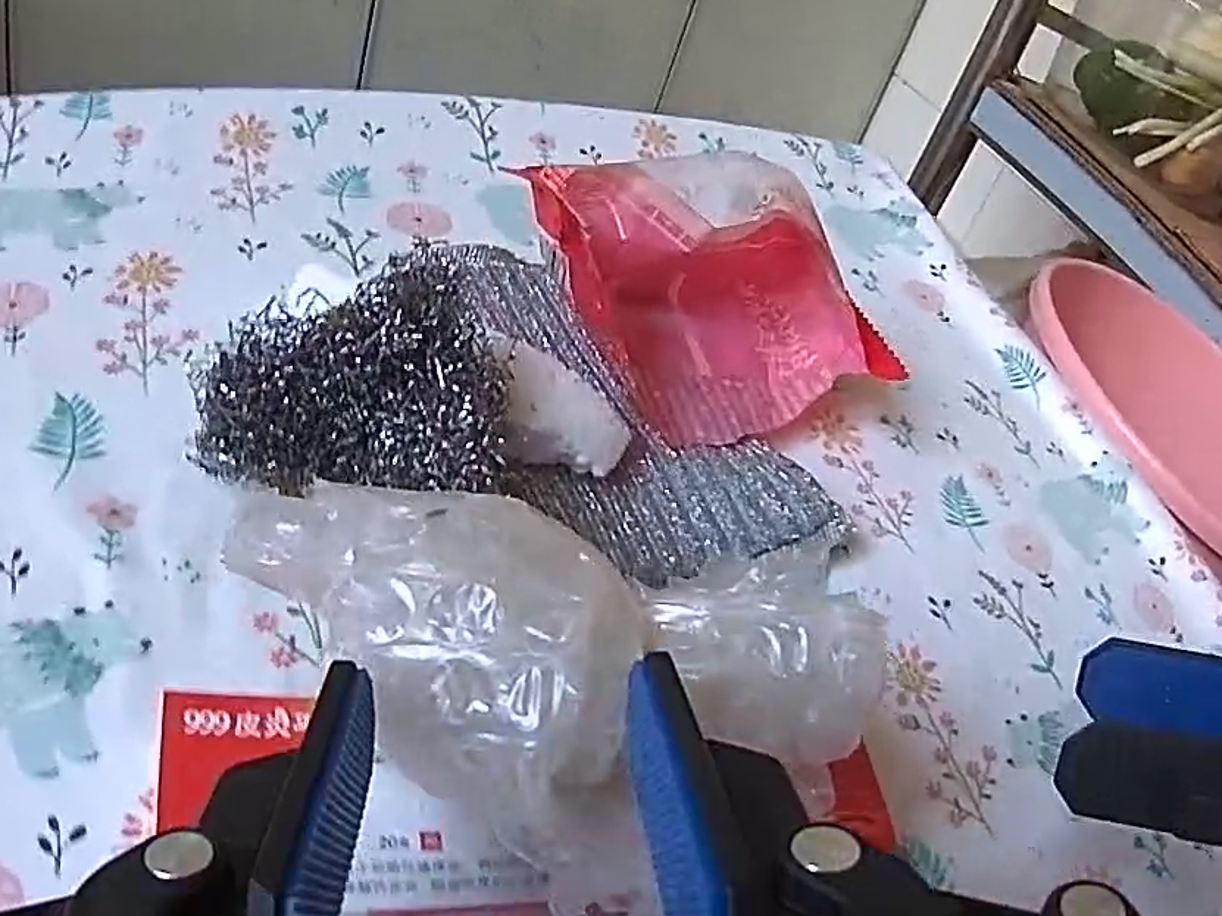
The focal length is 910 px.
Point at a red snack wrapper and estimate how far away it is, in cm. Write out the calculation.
Location: (702, 271)
Edge pixels: (642, 163), (787, 424)
Size in pixels = sqrt((787 - 642)**2 + (424 - 163)**2) = 299 px
Physical size ~ 8.9 cm
Distance = focal length * physical size / size in pixels = 910 * 8.9 / 299 = 27.1 cm
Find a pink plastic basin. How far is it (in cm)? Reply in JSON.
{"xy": [1168, 397], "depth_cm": 45.0}
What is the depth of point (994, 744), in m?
0.205
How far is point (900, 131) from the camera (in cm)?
117.2
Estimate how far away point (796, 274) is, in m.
0.259
